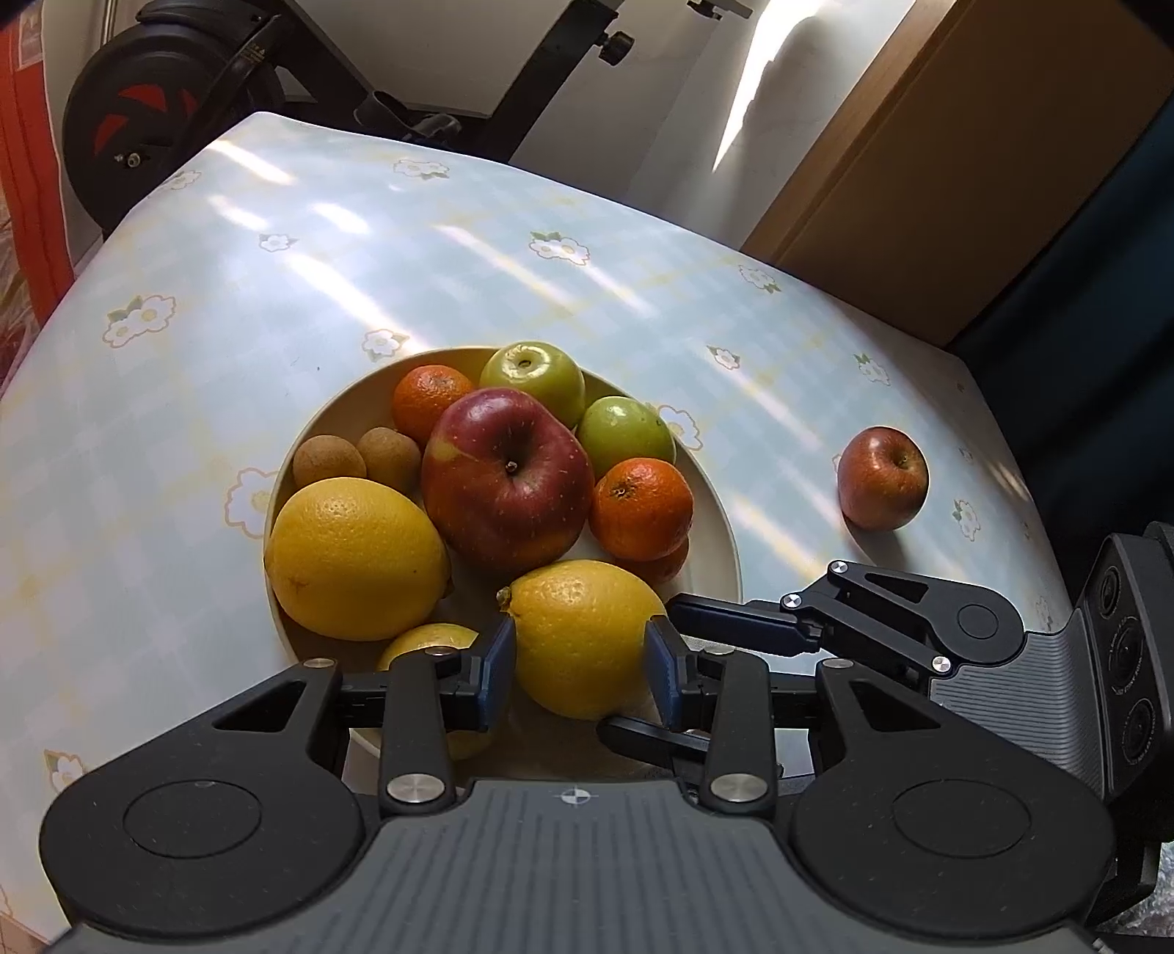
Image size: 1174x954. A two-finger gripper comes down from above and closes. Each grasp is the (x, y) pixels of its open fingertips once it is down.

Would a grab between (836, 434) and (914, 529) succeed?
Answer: Yes

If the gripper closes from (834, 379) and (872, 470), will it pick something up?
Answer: No

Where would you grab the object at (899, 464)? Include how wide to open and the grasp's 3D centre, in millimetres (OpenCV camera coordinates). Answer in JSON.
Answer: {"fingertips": [[836, 432], [909, 541]], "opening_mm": 85, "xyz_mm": [186, -6, 308]}

